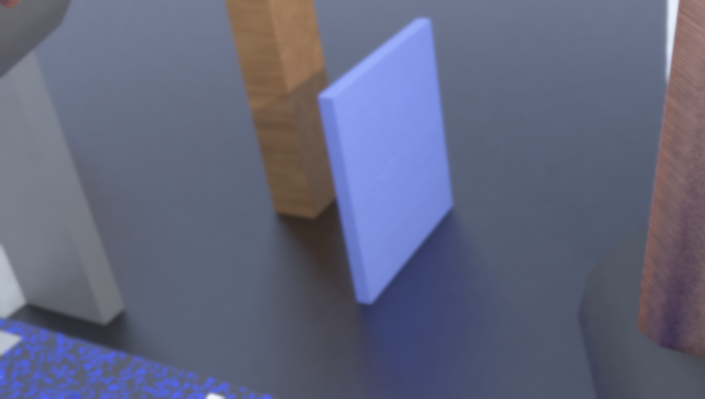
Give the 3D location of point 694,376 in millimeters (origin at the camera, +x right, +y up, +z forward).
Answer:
(102, -53, 262)

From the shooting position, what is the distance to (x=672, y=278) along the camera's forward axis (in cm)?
26.6

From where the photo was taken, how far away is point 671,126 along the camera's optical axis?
25.5cm

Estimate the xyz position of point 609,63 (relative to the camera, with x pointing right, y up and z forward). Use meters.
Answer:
(0.866, 0.457, 2.950)

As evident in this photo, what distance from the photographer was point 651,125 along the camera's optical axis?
251.7 cm

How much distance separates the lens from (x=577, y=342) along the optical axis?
1.759 m

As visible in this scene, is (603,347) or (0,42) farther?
(603,347)

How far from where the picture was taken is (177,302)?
2110mm

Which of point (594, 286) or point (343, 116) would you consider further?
point (343, 116)

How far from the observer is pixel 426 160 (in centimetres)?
213.1

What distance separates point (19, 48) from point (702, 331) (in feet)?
0.743

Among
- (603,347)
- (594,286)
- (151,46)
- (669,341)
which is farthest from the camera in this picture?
(151,46)

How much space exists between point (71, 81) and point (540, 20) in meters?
1.944

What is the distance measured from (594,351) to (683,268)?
0.073 metres

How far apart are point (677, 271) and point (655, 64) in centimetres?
280.9

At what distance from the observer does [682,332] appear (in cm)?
27.0

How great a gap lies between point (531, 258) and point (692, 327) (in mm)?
1799

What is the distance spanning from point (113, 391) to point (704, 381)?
0.515m

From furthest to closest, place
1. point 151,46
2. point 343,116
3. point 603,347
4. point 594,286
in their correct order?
point 151,46 > point 343,116 > point 594,286 > point 603,347

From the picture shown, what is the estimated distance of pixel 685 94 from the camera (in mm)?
244

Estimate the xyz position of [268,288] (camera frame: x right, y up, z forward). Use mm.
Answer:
(-202, -214, 2101)

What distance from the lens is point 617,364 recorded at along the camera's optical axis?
0.297 metres

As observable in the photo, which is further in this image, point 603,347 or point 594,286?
point 594,286
